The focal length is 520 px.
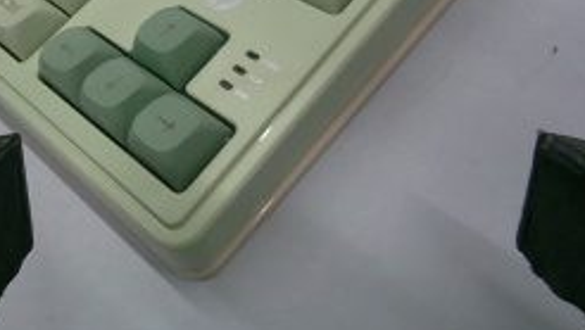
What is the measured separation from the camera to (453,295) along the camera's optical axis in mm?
121

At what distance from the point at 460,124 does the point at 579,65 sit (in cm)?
3.6

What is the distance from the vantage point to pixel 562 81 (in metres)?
0.142

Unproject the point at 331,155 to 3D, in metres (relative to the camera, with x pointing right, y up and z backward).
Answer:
(0.010, 0.003, -0.138)

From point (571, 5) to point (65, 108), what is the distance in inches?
5.58

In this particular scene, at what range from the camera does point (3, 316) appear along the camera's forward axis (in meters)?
0.125

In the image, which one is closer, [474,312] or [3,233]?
[3,233]

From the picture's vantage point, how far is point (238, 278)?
125 millimetres

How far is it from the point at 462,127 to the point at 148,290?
0.292ft

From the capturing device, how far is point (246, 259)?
12.7 cm

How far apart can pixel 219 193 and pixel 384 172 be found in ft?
0.147

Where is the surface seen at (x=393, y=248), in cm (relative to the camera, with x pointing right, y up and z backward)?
(2.3, -1.9, -12.6)

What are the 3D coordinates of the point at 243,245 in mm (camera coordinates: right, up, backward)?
(-12, -20, -129)

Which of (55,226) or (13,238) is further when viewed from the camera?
(55,226)

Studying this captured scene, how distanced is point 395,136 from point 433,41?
0.109 feet

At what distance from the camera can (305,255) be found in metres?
0.127

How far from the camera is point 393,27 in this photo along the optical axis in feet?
0.440

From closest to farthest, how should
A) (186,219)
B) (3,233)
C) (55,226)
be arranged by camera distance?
(3,233), (186,219), (55,226)

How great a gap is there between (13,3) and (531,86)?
14.3 centimetres

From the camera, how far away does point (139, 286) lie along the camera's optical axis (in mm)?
126

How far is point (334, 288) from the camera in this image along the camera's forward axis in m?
0.123

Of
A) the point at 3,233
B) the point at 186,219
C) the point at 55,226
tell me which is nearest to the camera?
the point at 3,233
